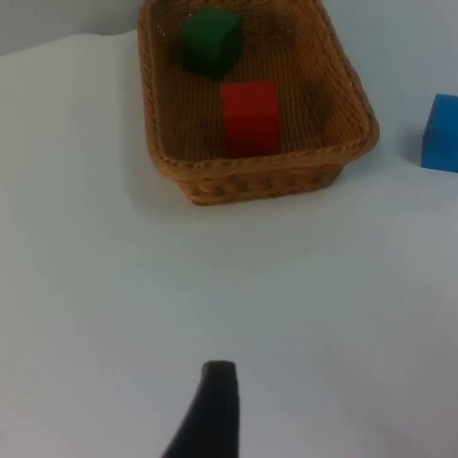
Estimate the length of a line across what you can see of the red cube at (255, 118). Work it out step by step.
Physical size ≈ 4.8 cm
Edges: (223, 121), (277, 117)
Size in the image = sqrt((277 - 223)^2 + (121 - 117)^2) = 54 px
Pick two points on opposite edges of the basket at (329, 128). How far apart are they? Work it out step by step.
Physical size ≈ 19.6 cm
Edges: (144, 105), (361, 86)
Size in the image = sqrt((361 - 144)^2 + (105 - 86)^2) = 218 px
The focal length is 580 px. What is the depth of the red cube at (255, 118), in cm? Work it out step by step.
Depth = focal length * physical size / size in the image = 580 * 4.8 / 54 = 51.6 cm
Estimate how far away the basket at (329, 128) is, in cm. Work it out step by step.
Depth = focal length * physical size / size in the image = 580 * 19.6 / 218 = 52.1 cm
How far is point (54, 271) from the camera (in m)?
0.497
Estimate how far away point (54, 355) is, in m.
0.446
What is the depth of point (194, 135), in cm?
58.5
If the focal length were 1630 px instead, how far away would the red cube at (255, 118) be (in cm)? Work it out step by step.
Depth = focal length * physical size / size in the image = 1630 * 4.8 / 54 = 144.9 cm
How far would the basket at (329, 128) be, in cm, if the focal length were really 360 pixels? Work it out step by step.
Depth = focal length * physical size / size in the image = 360 * 19.6 / 218 = 32.4 cm
